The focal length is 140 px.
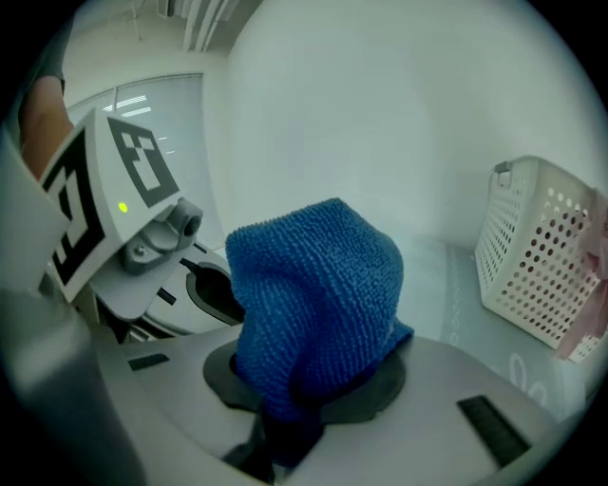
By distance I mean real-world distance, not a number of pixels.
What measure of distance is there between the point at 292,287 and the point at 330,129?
0.63m

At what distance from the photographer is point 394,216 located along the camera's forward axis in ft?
1.37

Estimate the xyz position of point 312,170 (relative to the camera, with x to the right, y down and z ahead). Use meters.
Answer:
(0.029, -0.324, 0.609)

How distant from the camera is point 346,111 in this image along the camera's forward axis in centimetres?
40.0

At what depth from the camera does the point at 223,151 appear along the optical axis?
1.38m

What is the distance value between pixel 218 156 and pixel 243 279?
2.09m

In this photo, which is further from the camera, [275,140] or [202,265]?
[275,140]

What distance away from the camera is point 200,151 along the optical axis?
4.403ft

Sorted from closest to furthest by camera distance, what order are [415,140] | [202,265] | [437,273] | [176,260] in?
[176,260]
[202,265]
[437,273]
[415,140]

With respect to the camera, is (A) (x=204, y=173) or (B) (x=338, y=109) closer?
(B) (x=338, y=109)

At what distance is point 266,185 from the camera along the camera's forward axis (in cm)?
89.0

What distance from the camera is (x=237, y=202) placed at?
4.458 feet

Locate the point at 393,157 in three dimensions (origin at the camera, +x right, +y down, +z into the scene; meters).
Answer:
(0.265, -0.256, 0.355)

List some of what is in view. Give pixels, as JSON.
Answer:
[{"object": "bunched blue cloth", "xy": [318, 308]}, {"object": "white slotted basket", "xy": [532, 256]}]

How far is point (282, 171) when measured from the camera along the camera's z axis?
0.75 meters

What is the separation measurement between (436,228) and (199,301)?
0.51 meters

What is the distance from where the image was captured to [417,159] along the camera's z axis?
1.008 ft

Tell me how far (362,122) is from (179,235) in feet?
1.86
